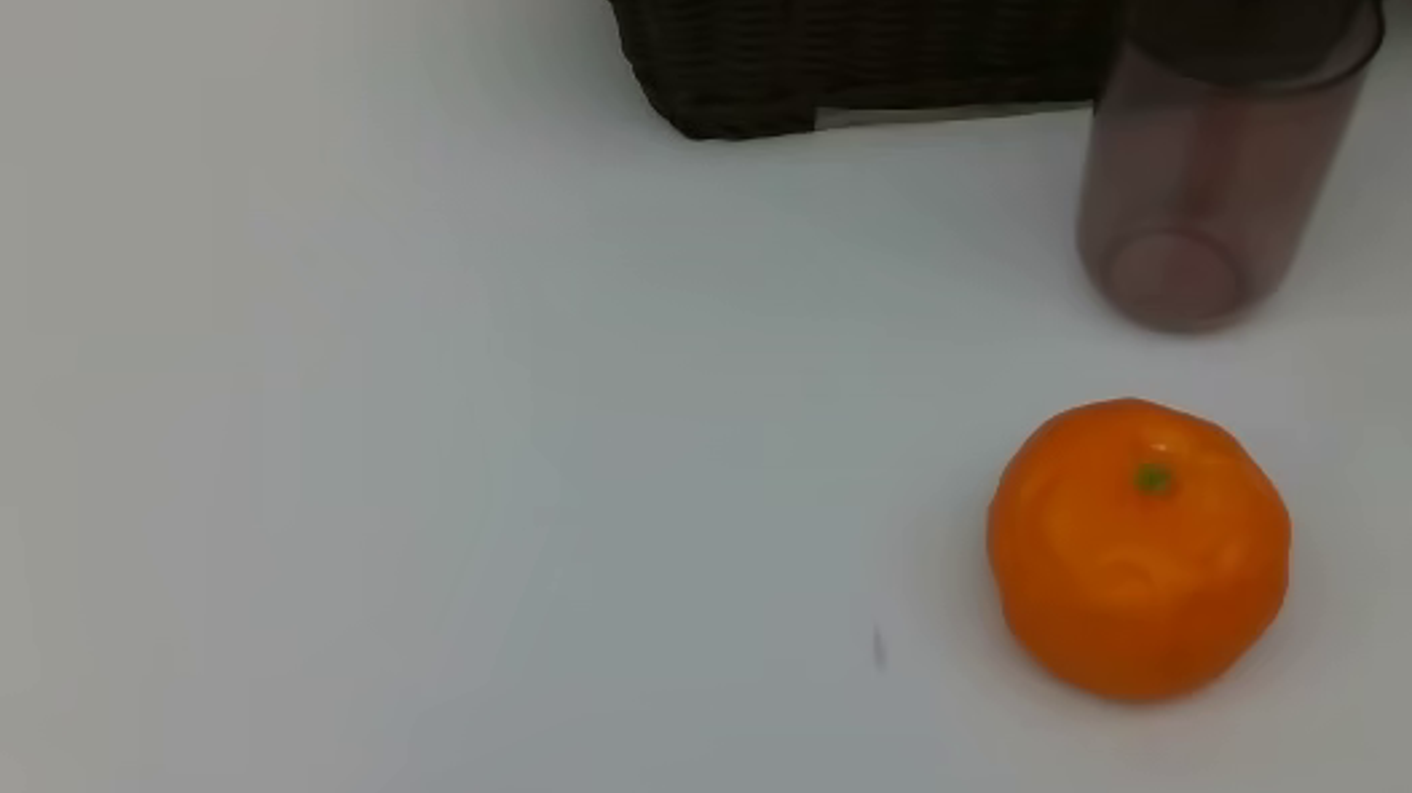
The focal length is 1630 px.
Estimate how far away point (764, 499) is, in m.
0.47
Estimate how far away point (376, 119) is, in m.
0.56
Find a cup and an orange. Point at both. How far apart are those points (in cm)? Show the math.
Cup: pixel (1225, 132), depth ≈ 43.1 cm
Orange: pixel (1140, 550), depth ≈ 39.2 cm
Offset in the image plane ≈ 11.2 cm
Depth offset = 43.1 - 39.2 = 3.9 cm
Distance = √(offset in the image plane² + depth offset²) = √(11.2² + 3.9²) = 11.9 cm
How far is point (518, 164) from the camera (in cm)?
54.5
